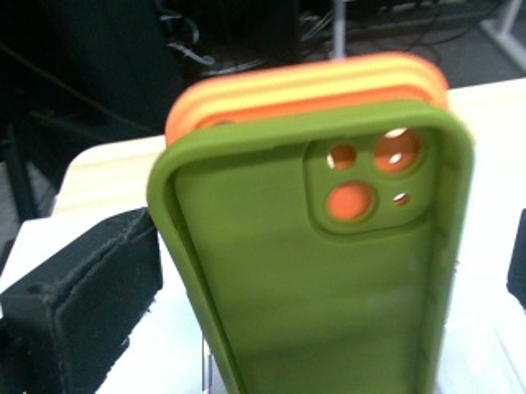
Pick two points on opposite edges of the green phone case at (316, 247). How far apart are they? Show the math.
Physical size ≈ 7.3 cm
Edge pixels: (168, 247), (456, 247)
Apparent size = 456 − 168 = 288 px
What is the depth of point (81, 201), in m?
0.284
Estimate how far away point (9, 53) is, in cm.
86.9
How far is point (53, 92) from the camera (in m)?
0.987
